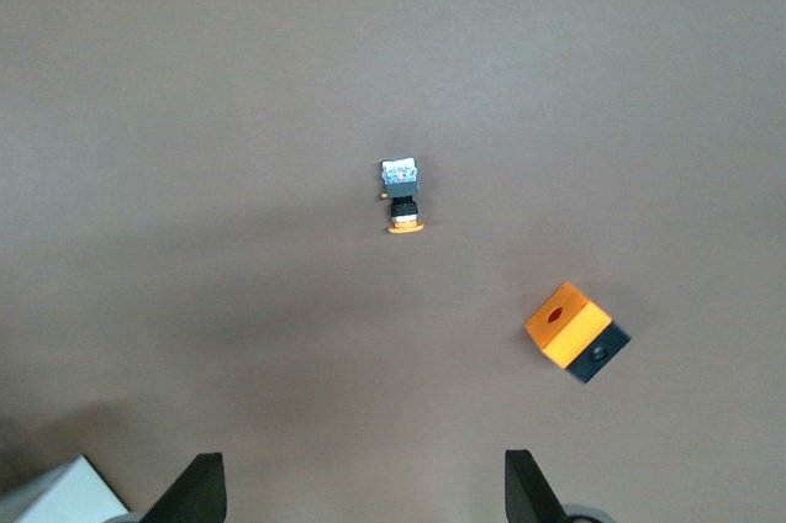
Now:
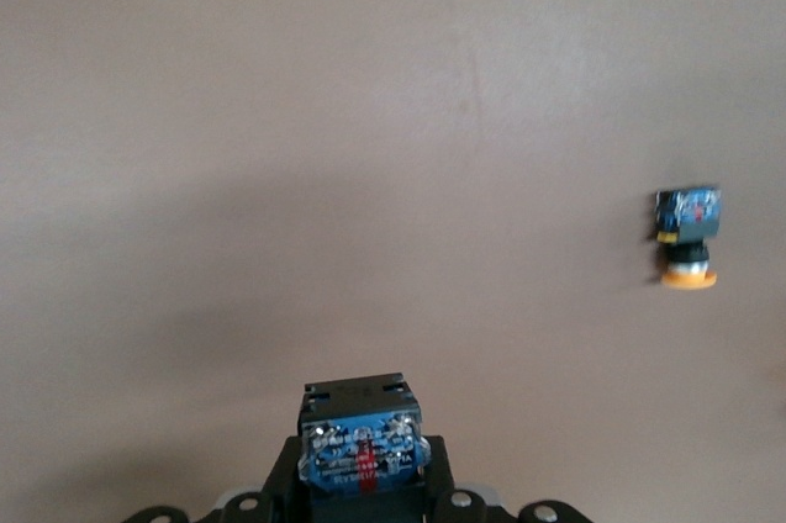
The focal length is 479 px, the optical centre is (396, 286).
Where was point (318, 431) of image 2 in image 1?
moved
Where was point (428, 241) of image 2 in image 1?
[214, 197]
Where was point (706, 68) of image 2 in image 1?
[406, 69]
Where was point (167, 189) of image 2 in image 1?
[24, 157]
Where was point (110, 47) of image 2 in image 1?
out of view
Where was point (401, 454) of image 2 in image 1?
moved
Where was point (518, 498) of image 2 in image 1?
[310, 402]
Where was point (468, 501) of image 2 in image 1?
on the gripper
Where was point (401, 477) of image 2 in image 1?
moved
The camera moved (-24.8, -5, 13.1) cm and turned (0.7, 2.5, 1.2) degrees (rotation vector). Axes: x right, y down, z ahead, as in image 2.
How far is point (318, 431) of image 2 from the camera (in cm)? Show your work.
Same point in image 1: it moved, so can't triangulate
Depth ~ 12.6 cm
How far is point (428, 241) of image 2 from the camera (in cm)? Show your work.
Same point in image 1: (214, 197)
Lens distortion: small
Without the rotation = (214, 197) rotated by (-0.7, -2.5, -1.2) degrees = (188, 206)
Disparity in x = 188 - 428 = -240 px
Pixels from centre = 188 - 396 = -208 px
Depth = (focal length * move right - pixels from centre * move ahead) / disparity = (479 * (-24.8) - (-208) * 13.1) / (-240) = (-11879.2 - (-2724.8)) / (-240) = -9154.4 / (-240) = 38.1 cm
